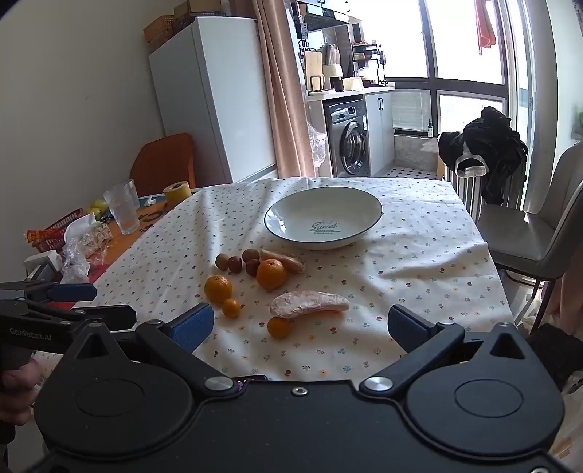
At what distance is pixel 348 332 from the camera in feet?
0.957

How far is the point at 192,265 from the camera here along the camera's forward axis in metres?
0.458

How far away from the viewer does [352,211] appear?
20.12 inches

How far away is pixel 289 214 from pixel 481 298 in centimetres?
37.2

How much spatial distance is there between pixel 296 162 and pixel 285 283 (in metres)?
1.228

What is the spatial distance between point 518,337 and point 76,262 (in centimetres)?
73.9

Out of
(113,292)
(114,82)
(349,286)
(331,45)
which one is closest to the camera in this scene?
(349,286)

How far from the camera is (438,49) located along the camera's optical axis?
1.968 meters

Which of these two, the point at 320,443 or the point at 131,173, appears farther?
the point at 131,173

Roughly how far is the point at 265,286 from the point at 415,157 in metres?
2.897

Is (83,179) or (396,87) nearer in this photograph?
(83,179)

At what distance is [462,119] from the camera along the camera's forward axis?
2.282 meters

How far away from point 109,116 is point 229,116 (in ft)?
2.390

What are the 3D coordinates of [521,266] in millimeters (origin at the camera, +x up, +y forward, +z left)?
(-97, 750, -819)

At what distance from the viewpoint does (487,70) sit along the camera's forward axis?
1.782 metres

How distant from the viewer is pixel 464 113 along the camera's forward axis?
2228 mm

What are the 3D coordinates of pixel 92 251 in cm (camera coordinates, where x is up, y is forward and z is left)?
(-3.0, 55.9, 53.8)

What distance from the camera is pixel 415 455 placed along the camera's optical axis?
0.033 m

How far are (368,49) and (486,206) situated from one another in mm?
2298

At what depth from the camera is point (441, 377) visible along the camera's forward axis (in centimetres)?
5.4

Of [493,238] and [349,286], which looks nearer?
[349,286]

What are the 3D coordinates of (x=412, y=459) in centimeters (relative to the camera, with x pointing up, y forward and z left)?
(-3.8, 3.2, -2.0)

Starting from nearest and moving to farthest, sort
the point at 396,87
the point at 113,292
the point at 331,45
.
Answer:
1. the point at 113,292
2. the point at 331,45
3. the point at 396,87
